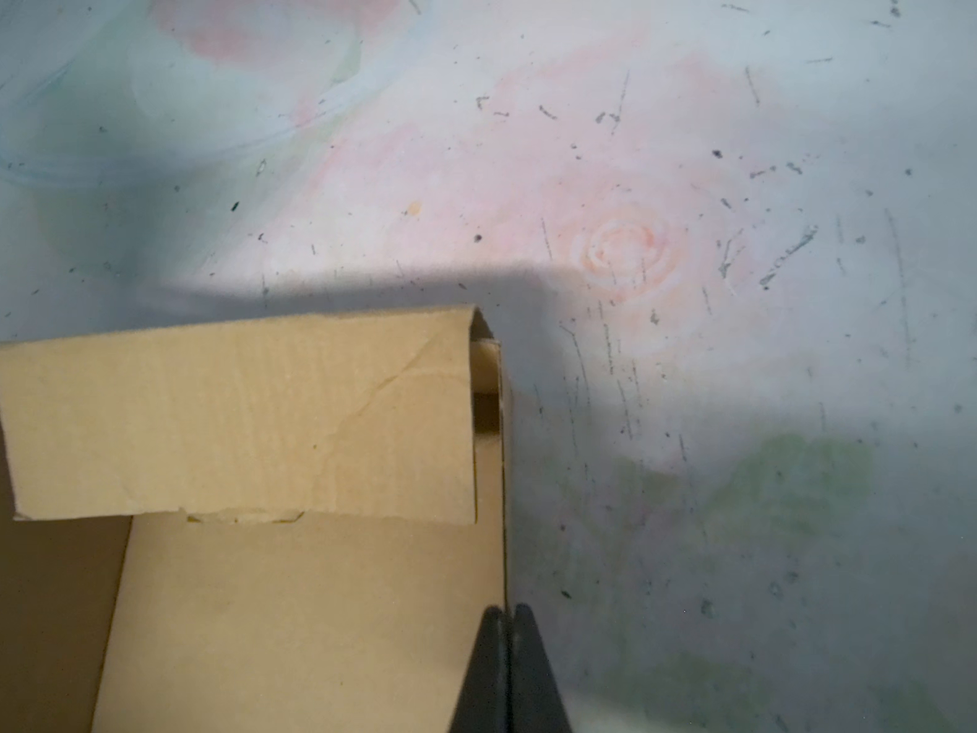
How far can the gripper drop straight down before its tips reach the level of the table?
The tips are 4.4 centimeters up.
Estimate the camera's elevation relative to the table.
The camera is at 14.6 centimeters.
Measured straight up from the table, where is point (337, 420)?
It's 5.0 centimeters up.
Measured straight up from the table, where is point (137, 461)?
It's 4.5 centimeters up.
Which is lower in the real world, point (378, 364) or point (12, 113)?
It's point (12, 113).
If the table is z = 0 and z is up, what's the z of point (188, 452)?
Its height is 4.5 centimeters.
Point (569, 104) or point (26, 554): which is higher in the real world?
Point (26, 554) is higher.
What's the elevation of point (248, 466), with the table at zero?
Its height is 4.4 centimeters.
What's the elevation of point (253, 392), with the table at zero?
It's 5.2 centimeters up.
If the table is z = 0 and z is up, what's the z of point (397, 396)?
It's 5.3 centimeters up.
